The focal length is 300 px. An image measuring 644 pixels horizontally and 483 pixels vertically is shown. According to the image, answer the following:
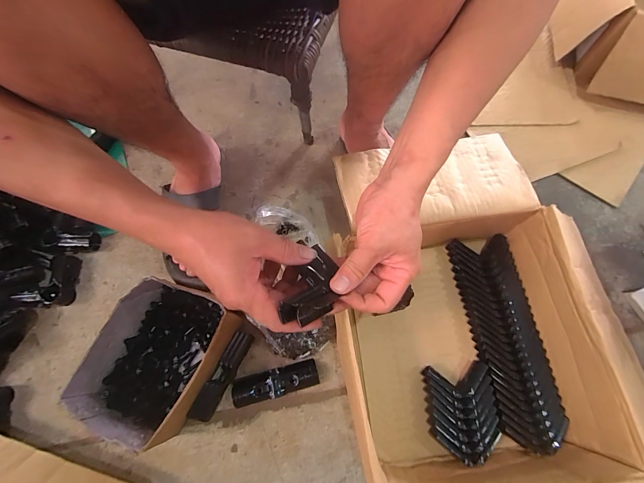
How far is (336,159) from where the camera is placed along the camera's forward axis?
438mm

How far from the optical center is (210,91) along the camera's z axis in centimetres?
67.3

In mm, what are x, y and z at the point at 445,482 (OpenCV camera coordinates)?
(152, 297, 375)

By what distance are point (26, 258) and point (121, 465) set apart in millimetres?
377

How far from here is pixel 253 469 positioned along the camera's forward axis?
443mm

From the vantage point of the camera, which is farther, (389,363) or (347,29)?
(389,363)

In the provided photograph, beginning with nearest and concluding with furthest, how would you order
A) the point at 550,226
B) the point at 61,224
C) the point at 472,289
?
the point at 550,226 → the point at 472,289 → the point at 61,224

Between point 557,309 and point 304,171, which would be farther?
point 304,171

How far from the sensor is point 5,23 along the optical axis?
7.57 inches

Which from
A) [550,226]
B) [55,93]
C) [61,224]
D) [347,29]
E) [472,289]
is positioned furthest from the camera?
[61,224]

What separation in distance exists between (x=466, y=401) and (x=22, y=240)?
0.764 meters

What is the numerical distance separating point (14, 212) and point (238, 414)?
0.519m

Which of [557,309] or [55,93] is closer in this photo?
[55,93]

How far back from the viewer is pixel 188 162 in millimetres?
467

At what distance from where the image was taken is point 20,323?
1.649ft

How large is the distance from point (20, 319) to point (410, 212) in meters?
0.641

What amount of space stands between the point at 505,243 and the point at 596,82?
15.73 inches

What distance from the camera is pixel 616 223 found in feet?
1.774

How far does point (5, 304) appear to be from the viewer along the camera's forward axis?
0.493 meters

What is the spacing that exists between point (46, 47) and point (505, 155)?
516 mm

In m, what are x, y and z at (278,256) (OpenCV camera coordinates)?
(-0.042, 0.015, 0.292)

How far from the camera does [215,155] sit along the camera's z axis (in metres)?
0.548

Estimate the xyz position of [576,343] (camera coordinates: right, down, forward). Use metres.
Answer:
(0.329, 0.132, 0.393)
